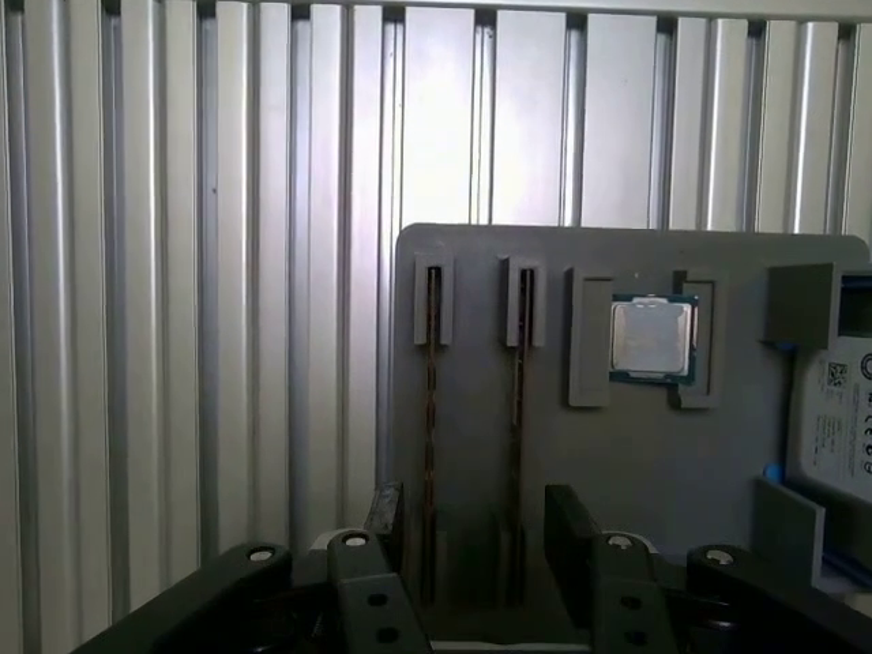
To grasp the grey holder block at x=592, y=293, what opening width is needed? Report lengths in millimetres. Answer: It's about 17 millimetres across.
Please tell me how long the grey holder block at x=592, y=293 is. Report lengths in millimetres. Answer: I make the grey holder block at x=592, y=293 about 53 millimetres.
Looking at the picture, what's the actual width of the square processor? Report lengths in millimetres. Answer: It's about 33 millimetres across.
